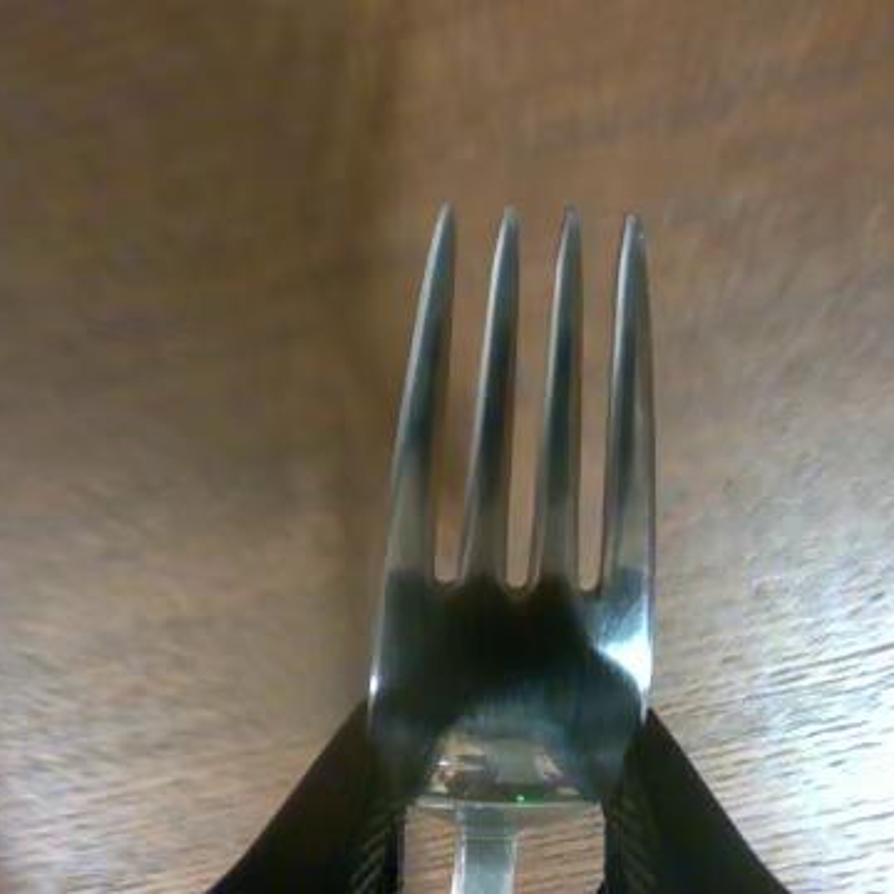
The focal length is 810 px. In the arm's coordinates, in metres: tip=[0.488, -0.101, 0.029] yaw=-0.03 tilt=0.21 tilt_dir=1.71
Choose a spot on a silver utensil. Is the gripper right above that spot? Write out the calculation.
Silver utensil: at (512, 666)
Spot straight below the gripper: (495, 739)
Gap right in the picture ≈ 0.003 m
Gap up in the picture ≈ 0.016 m
Picture right, in the arm's axes = (cos(yaw), sin(yaw)) = (cos(-0.03), sin(-0.03)) = (1.000, -0.030)
Picture up, in the arm's axes = (-sin(yaw), cos(yaw)) = (0.030, 1.000)
Move = gap right · picture right + gap up · picture up = 0.003 · (1.000, -0.030) + 0.016 · (0.030, 1.000) = (0.003, 0.016) m
Target = tip + move = (0.488, -0.101) + (0.003, 0.016) = (0.491, -0.085) m
Length of the move = √(0.003² + 0.016²) = 0.016 m
Lined up (within 0.02 m)? 0.016 < 0.02, so yes
